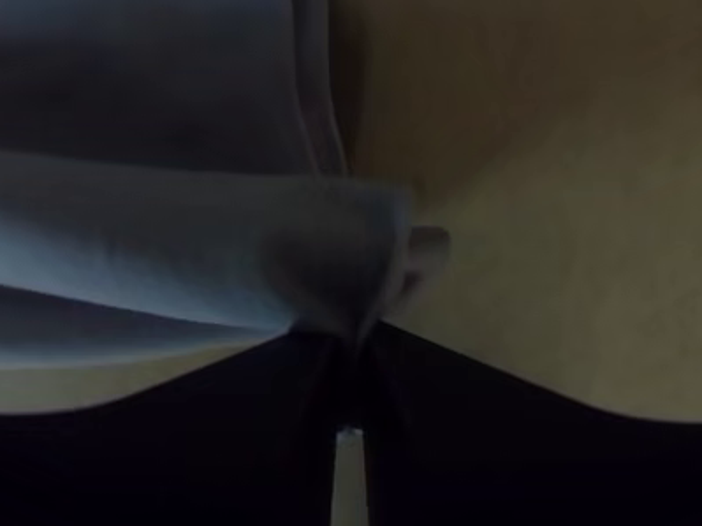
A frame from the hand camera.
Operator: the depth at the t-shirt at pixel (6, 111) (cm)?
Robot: about 13.1 cm
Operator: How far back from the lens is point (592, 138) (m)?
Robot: about 0.147 m
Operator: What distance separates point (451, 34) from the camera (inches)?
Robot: about 5.3 in
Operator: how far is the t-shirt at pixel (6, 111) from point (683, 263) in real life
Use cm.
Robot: about 19.6 cm
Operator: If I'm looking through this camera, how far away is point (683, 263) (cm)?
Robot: about 16.6 cm
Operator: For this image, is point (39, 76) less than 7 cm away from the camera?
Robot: nope
